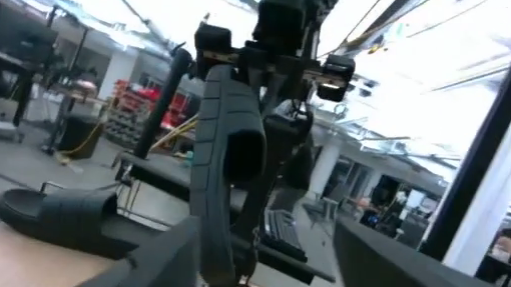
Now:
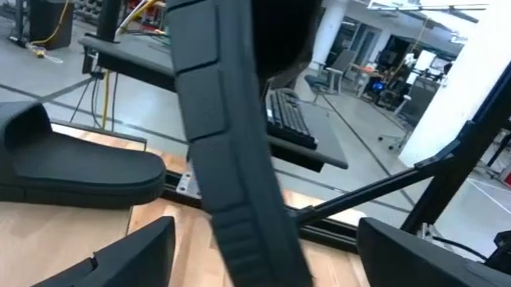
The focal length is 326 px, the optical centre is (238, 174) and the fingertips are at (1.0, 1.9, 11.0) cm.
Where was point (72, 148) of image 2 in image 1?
[131, 225]
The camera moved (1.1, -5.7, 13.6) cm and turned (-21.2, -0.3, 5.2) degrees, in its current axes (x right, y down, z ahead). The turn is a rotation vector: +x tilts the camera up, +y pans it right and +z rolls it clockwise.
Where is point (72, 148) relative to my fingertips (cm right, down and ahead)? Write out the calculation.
Match in image 1: (131, 225)
Lens distortion: small
With the camera's turn undone = (131, 225) rotated by (21.2, 0.3, -5.2) degrees = (132, 113)
Shift in x = 132 − 72 = 60 px
Pixels from centre = 132 − 238 = -106 px
Depth = (focal length × move right − pixels from centre × move ahead) ÷ shift = (326 × 1.1 − (-106) × 13.6) ÷ 60 = (358.6 − (-1441.6)) ÷ 60 = 1800.2 ÷ 60 = 30.0 cm
Right of the camera = (x − centre x) × depth ÷ focal length = (72 − 238) × 30.0 ÷ 326 = -15.3 cm
Down from the camera = (y − centre y) × depth ÷ focal length = (148 − 174) × 30.0 ÷ 326 = -2.4 cm
Offset = (right, down, depth) − fingertips = (-15.3, -2.4, 30.0) − (1.0, 1.9, 11.0) = (-16.3, -4.3, 19.0) cm
Would the fingertips close on that exact spot? no
